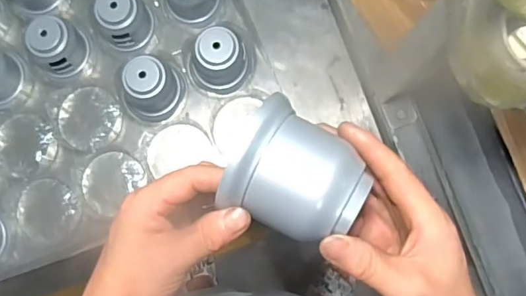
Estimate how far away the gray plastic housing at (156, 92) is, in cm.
68.8
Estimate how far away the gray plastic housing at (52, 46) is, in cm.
69.5
